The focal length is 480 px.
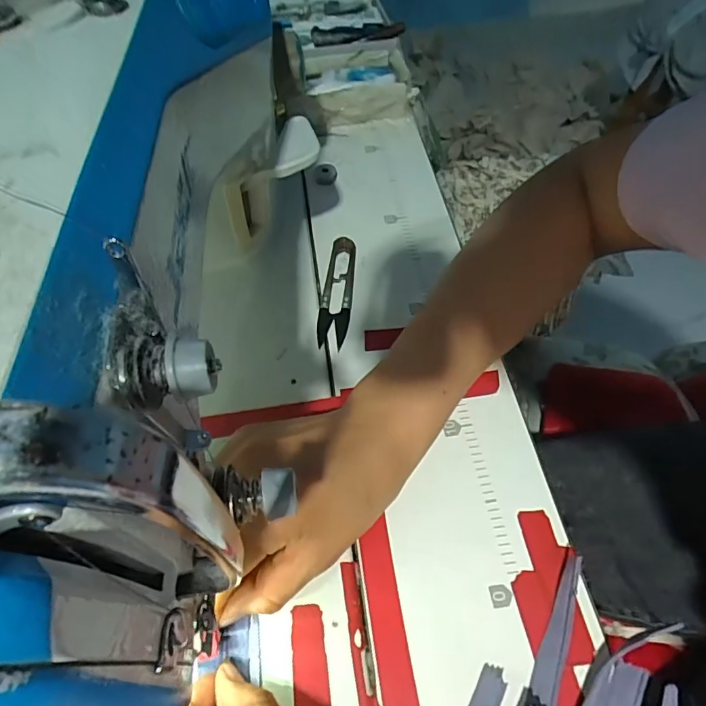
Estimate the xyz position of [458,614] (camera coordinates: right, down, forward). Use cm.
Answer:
(5.6, 13.8, 25.4)

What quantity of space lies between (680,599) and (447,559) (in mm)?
293

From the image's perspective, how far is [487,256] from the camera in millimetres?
308

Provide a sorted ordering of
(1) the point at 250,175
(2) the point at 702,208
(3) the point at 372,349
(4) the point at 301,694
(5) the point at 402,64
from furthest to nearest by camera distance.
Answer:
(5) the point at 402,64 → (3) the point at 372,349 → (1) the point at 250,175 → (2) the point at 702,208 → (4) the point at 301,694

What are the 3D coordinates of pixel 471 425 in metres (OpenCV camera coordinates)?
(0.077, 0.047, 0.309)

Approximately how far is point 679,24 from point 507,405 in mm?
1461

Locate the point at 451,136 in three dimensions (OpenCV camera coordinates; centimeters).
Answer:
(35.3, -77.6, 171.9)

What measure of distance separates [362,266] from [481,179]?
0.611m

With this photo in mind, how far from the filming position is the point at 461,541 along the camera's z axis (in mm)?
272

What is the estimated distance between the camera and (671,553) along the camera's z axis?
0.412 meters

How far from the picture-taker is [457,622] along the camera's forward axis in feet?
0.827

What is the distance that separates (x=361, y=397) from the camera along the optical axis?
274 millimetres

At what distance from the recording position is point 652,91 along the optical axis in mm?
1452

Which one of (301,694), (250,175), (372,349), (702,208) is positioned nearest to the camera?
(301,694)

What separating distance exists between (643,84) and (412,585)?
1.697 m

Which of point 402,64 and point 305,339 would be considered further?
point 402,64

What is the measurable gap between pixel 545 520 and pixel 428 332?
0.419 ft

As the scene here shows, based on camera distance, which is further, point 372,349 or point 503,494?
point 372,349

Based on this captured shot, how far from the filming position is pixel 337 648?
0.245 meters

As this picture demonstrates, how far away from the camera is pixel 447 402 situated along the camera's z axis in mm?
263

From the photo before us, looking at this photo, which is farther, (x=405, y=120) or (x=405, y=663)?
(x=405, y=120)

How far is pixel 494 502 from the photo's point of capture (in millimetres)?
283

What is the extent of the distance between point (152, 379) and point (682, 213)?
29.3cm
